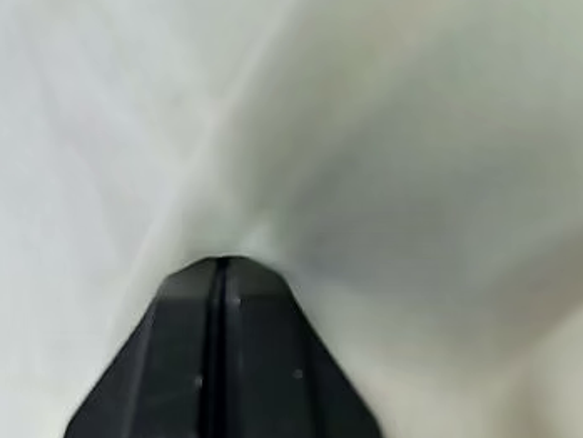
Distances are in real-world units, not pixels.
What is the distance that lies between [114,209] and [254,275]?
0.06m

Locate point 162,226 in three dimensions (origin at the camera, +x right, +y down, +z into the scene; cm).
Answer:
(-2.7, 0.2, 10.4)

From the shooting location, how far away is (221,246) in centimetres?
9.4

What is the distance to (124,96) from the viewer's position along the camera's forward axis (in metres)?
0.12

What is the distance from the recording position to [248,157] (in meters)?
0.09

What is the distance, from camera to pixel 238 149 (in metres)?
0.09

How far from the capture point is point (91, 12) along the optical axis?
0.414ft

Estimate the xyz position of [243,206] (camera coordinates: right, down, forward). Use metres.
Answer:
(-0.009, -0.002, 0.091)

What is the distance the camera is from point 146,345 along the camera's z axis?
0.07 metres

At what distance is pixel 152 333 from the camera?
66 mm

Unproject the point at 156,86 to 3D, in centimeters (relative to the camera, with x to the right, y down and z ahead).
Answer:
(-3.0, -2.9, 10.8)

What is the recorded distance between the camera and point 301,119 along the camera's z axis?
0.09 meters

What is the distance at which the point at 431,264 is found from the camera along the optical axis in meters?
0.08
